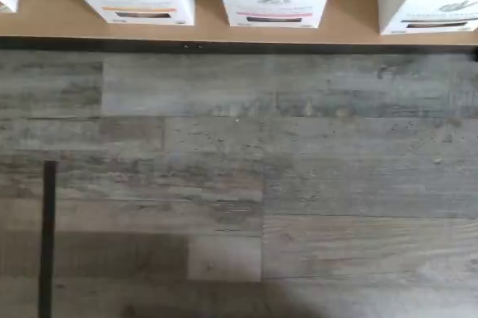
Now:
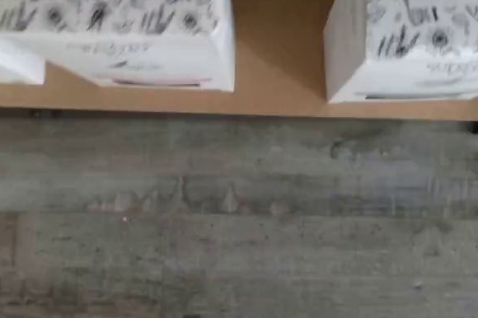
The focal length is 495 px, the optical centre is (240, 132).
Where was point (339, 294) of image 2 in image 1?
[384, 168]
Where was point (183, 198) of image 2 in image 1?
[276, 106]
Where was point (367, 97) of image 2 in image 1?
[408, 26]
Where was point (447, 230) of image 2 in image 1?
[458, 125]
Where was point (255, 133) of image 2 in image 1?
[325, 62]
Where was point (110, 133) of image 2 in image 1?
[225, 64]
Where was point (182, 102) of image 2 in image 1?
[283, 35]
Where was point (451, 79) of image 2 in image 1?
[460, 2]
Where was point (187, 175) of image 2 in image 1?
[279, 91]
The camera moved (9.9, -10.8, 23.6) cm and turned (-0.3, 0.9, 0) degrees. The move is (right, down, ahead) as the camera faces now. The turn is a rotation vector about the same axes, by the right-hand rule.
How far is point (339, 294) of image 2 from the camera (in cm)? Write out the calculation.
Match in image 1: (384, 168)
Lens distortion: small
With the camera's turn undone = (384, 168) rotated by (0.3, -0.9, 0) degrees = (376, 165)
Shift in y = 165 - 294 = -129 px
Pixels from centre = 165 - 132 = 33 px
Depth = (focal length * move down - pixels from centre * move ahead) / shift = (495 * (-10.8) - 33 * 23.6) / (-129) = (-5346 - 778.8) / (-129) = -6124.8 / (-129) = 47.5 cm
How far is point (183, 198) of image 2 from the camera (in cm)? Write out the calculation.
Match in image 1: (276, 106)
Lens distortion: small
With the camera's turn undone = (276, 106) rotated by (0.3, -0.9, 0) degrees = (268, 103)
Shift in y = 103 - 198 = -95 px
Pixels from centre = 103 - 132 = -29 px
Depth = (focal length * move down - pixels from centre * move ahead) / shift = (495 * (-10.8) - (-29) * 23.6) / (-95) = (-5346 - (-684.4)) / (-95) = -4661.6 / (-95) = 49.1 cm
